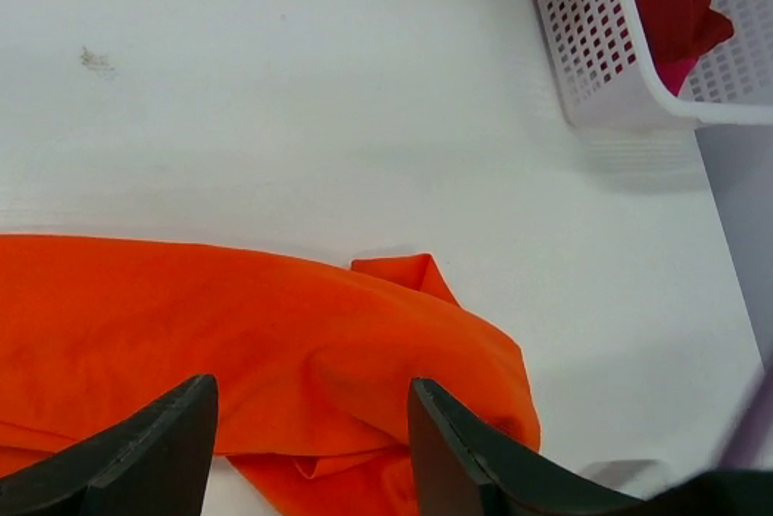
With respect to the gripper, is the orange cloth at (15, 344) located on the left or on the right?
left
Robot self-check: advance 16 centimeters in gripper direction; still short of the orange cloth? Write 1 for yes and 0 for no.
0
